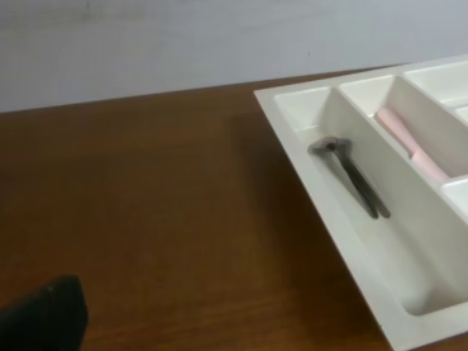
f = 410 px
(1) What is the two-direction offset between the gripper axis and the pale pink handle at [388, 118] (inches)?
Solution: To center the pale pink handle at [388, 118] on the tool axis, the gripper moves 5.0 inches right and 4.3 inches down.
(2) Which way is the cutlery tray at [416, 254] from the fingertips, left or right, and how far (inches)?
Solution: Roughly 4.1 inches right.
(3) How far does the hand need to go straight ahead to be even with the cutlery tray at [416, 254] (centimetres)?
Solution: 17.8 centimetres or so.
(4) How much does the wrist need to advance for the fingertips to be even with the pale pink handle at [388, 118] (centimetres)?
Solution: The pale pink handle at [388, 118] is 38.4 centimetres ahead.
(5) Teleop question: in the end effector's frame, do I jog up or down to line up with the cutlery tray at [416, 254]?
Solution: For pointing at the cutlery tray at [416, 254], the required vertical shift in the gripper frame is down.
